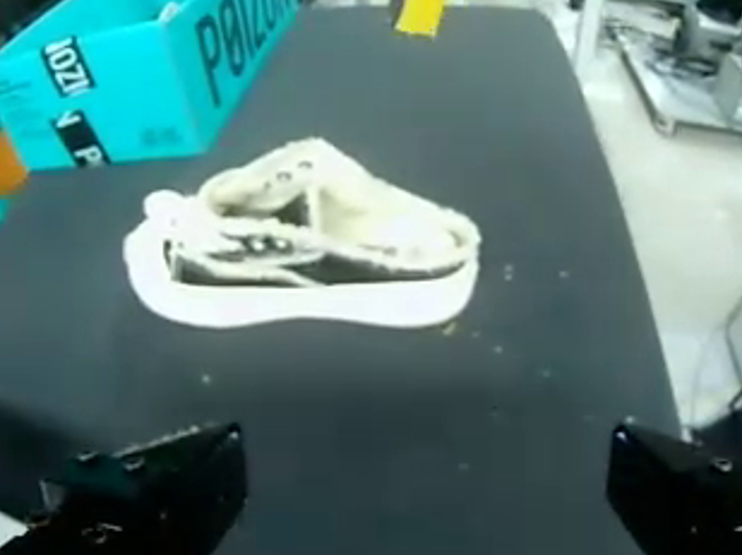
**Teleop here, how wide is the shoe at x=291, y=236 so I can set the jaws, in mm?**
121 mm

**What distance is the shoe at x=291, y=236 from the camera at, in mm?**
290 mm

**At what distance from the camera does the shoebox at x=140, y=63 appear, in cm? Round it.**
40 cm

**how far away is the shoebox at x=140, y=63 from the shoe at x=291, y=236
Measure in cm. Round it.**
28 cm

